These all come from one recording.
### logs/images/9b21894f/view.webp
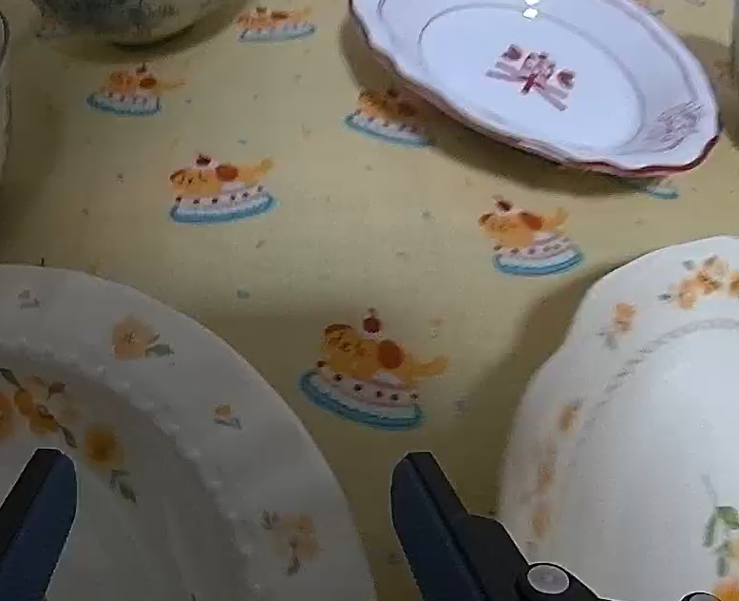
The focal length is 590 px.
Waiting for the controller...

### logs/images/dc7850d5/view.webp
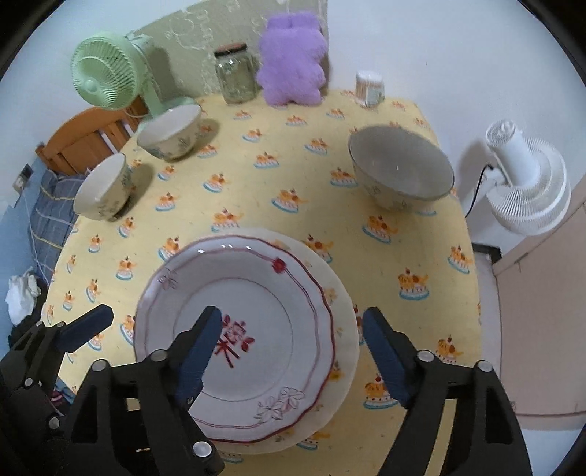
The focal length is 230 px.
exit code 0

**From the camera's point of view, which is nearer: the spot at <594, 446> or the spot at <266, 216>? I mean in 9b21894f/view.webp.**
the spot at <594, 446>

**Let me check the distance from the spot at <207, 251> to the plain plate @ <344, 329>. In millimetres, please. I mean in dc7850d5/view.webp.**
136 millimetres

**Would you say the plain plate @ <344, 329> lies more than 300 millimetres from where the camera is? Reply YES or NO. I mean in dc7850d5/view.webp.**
NO

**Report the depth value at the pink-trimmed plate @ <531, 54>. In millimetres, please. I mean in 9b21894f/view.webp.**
269 millimetres

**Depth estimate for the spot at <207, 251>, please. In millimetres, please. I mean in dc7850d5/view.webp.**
197 millimetres

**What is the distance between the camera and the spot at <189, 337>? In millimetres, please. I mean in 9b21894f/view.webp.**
138 millimetres

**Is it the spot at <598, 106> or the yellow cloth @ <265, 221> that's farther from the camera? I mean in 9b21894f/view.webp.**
the spot at <598, 106>

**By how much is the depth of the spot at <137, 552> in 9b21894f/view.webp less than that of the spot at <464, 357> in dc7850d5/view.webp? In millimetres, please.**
43 millimetres

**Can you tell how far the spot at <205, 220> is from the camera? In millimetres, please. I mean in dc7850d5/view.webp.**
275 millimetres

